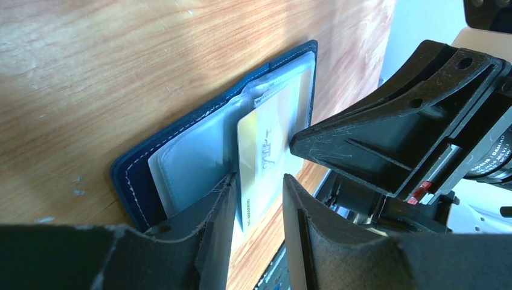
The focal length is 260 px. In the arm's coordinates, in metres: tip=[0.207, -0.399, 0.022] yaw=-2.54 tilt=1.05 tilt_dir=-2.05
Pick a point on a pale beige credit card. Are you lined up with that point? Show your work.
Pale beige credit card: pixel (265, 151)
Going straight down, the gripper lands at: (249, 174)
Error right in the image ≈ 0.016 m
Error up in the image ≈ 0.009 m
Image right, in the arm's axes = (cos(yaw), sin(yaw)) = (cos(-2.54), sin(-2.54)) = (-0.824, -0.566)
Image up, in the arm's axes = (-sin(yaw), cos(yaw)) = (0.566, -0.824)
Move = error right × image right + error up × image up = 0.016 × (-0.824, -0.566) + 0.009 × (0.566, -0.824) = (-0.008, -0.016) m
New position = tip + move = (0.207, -0.399) + (-0.008, -0.016) = (0.199, -0.415) m
Distance to move = √((-0.008)² + (-0.016)²) = 0.018 m
Lined up (within 0.02 m)? 0.018 < 0.02, so yes
